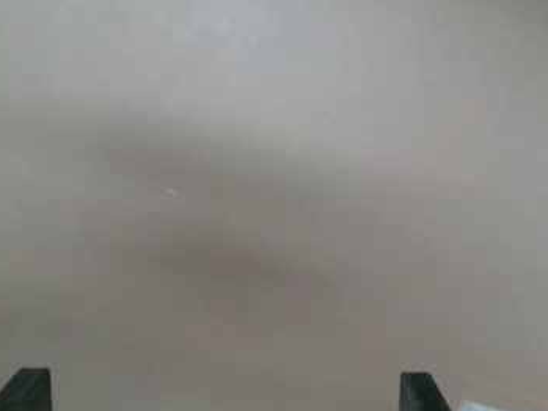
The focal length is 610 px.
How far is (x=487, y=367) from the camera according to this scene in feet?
1.791

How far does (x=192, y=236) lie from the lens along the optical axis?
492 mm

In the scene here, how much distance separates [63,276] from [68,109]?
0.443 ft

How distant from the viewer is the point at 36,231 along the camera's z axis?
1.575 ft

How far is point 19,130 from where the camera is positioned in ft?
1.511

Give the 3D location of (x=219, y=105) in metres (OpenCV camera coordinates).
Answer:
(-0.043, -0.078, 0.469)

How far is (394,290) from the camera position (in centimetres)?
52.0

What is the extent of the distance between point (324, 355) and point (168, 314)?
0.136 m

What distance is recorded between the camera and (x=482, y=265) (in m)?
0.522

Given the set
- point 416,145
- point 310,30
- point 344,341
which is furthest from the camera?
point 344,341

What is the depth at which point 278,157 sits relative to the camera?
484 millimetres

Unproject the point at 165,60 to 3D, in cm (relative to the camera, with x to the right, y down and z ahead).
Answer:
(-8.3, -11.1, 45.7)

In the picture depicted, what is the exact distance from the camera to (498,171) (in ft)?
1.650

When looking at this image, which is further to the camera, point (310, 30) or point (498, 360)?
point (498, 360)

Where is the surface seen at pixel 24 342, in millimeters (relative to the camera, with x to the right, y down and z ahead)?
(-203, 111, 501)

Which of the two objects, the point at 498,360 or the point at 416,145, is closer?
the point at 416,145

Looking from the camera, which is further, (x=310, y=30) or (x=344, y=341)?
(x=344, y=341)

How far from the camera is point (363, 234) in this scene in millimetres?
505

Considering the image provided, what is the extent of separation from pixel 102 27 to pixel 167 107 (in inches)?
3.02

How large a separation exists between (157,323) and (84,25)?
0.802 ft

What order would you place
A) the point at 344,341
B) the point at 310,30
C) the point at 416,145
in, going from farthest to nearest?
1. the point at 344,341
2. the point at 416,145
3. the point at 310,30

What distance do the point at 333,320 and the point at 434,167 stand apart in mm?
153

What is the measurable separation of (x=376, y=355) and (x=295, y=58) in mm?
260
